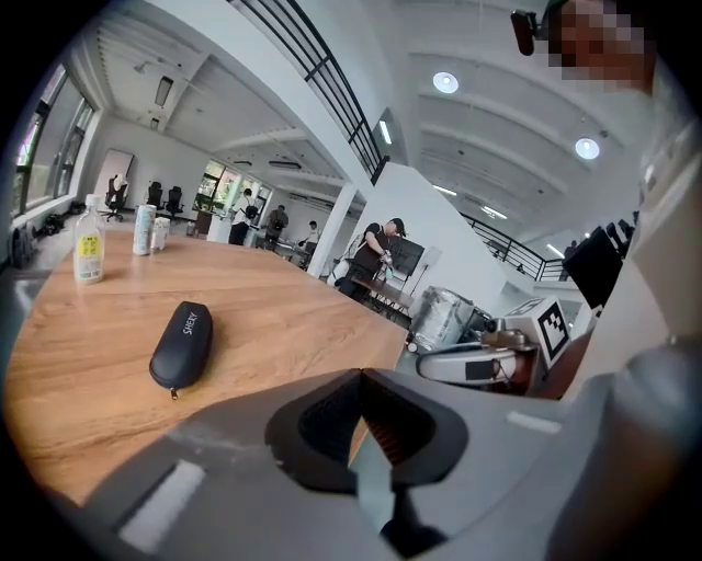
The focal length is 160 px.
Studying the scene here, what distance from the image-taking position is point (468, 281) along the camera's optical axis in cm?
310.7

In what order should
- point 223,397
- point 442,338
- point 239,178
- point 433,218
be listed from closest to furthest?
point 223,397 < point 442,338 < point 433,218 < point 239,178

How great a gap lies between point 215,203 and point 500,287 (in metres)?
8.14

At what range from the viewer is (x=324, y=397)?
6.9 cm

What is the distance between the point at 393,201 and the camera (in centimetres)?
360.0

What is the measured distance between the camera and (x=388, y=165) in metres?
3.63

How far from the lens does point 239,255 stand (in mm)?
672

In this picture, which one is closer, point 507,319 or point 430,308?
point 507,319

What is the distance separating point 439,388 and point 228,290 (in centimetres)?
49.7

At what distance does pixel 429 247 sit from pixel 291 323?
3516 mm

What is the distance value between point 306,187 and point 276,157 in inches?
50.42

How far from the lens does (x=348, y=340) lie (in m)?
0.43

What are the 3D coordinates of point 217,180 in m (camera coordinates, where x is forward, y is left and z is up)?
(3.764, 4.327, 3.249)

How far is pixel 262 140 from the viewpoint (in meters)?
2.40

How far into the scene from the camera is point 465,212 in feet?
13.57

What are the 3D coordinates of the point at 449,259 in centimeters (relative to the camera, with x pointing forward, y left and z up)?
(321.2, -193.9, 52.9)

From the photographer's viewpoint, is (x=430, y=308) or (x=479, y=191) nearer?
(x=430, y=308)
